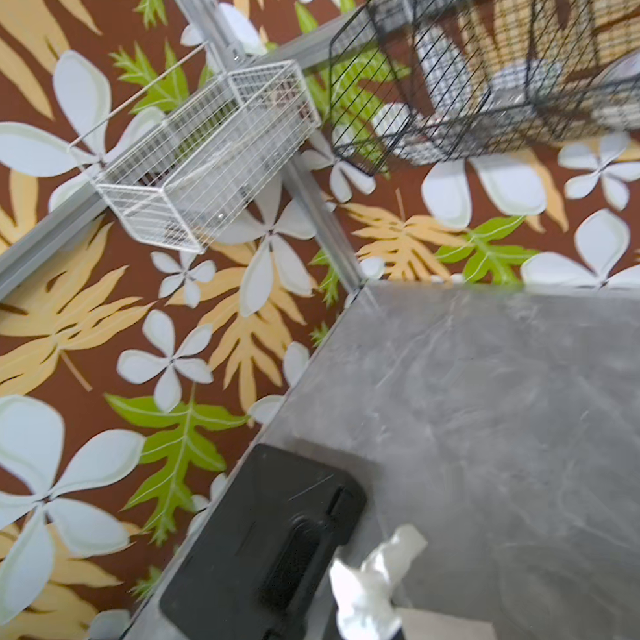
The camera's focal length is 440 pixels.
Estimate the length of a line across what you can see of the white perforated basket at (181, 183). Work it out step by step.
True size ≈ 30.0 cm
Edges: (109, 205), (319, 118)
Apparent size = √((319 − 109)² + (205 − 118)²) = 227 px
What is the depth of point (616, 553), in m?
0.41
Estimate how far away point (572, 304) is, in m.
0.61
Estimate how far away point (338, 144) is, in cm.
70.1
